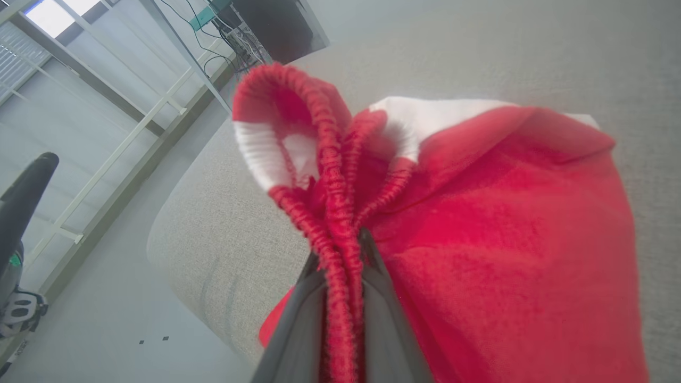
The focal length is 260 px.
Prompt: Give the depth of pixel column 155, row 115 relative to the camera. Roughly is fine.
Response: Pixel column 155, row 115 sits about 191 centimetres away.

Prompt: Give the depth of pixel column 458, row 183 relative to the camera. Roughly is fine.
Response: Pixel column 458, row 183 sits about 14 centimetres away.

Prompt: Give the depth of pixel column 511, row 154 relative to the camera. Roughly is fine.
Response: Pixel column 511, row 154 sits about 14 centimetres away.

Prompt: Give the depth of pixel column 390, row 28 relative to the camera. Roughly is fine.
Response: Pixel column 390, row 28 sits about 36 centimetres away.

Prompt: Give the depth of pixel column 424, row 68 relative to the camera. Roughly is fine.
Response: Pixel column 424, row 68 sits about 26 centimetres away.

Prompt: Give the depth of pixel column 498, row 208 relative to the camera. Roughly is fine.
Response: Pixel column 498, row 208 sits about 13 centimetres away.

